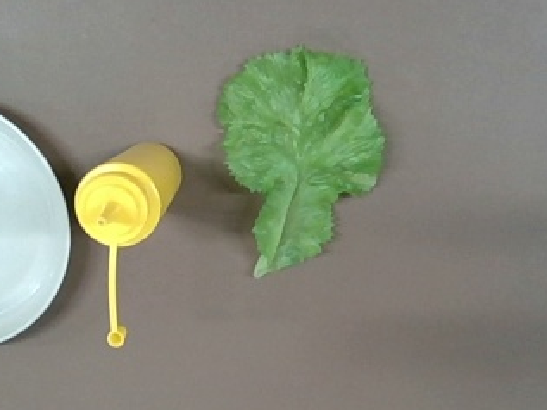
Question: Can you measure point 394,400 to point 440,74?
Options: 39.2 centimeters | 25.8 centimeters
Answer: 25.8 centimeters

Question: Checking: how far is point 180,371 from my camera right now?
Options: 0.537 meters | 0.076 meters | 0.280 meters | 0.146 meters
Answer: 0.537 meters

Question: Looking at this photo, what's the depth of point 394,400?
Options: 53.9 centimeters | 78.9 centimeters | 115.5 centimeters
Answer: 53.9 centimeters

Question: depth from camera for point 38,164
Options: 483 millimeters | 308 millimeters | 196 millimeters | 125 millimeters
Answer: 483 millimeters

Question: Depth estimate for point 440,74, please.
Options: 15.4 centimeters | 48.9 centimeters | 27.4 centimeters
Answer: 48.9 centimeters

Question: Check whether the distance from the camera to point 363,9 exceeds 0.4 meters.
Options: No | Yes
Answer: Yes

